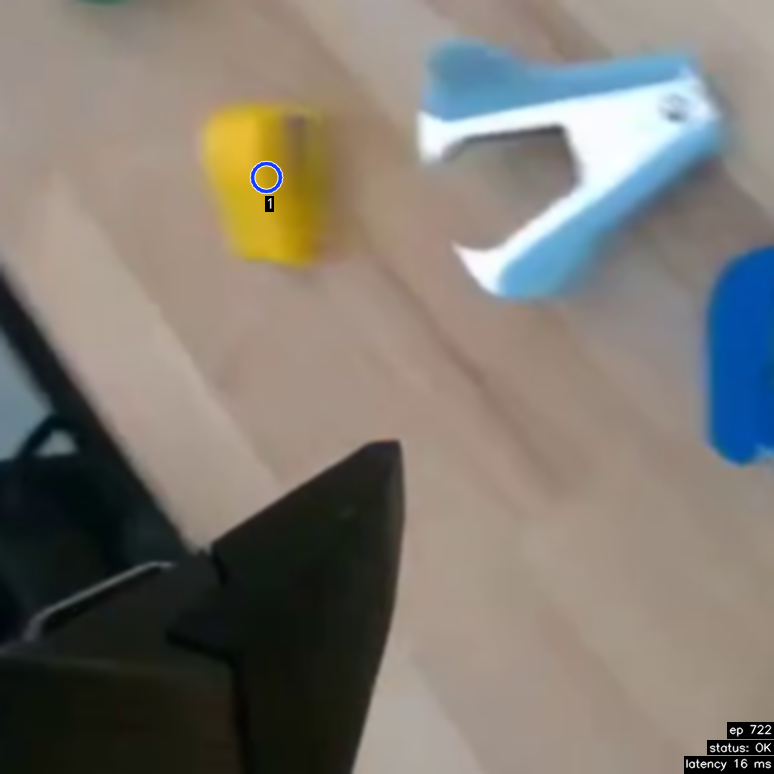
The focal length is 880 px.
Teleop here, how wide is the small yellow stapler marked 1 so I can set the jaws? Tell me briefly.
Edge to edge, the small yellow stapler marked 1 spans 2.8 centimeters.
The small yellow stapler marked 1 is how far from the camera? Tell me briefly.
The z-distance from the camera to the small yellow stapler marked 1 is 20.3 centimeters.
